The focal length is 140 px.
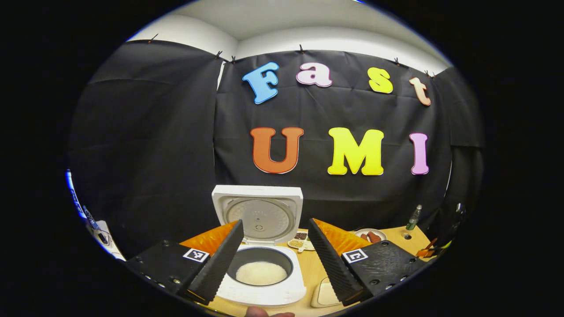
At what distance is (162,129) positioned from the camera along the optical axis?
53.8cm

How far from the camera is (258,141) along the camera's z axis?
33.28 inches

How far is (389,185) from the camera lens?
0.642 metres

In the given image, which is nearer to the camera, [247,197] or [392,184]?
[247,197]

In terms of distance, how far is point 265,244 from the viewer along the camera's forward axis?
1.280 ft

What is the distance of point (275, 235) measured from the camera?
378mm

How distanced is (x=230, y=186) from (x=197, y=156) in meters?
0.570

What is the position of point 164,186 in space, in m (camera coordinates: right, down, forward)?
(-0.634, 0.165, 0.554)

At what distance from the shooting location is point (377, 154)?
2.181ft

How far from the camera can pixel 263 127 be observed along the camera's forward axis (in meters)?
0.838

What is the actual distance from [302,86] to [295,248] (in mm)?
1007

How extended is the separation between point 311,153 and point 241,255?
649 mm

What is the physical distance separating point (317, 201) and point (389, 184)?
1.513 ft

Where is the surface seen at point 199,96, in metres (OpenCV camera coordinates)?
(-0.539, -0.473, 0.720)

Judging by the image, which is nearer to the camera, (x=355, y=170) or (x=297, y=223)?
(x=297, y=223)

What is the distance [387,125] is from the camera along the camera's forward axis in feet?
2.093
